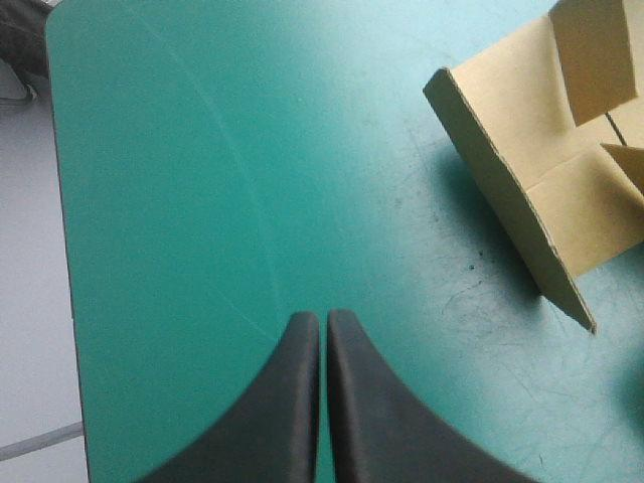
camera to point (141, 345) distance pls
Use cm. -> Close to 43.6 cm.
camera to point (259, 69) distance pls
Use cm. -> Close to 48.9 cm.
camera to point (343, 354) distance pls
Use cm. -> Close to 9.3 cm.
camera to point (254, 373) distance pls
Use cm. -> Close to 40.8 cm.
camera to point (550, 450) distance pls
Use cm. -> Close to 35.0 cm.
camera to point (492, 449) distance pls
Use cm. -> Close to 35.8 cm.
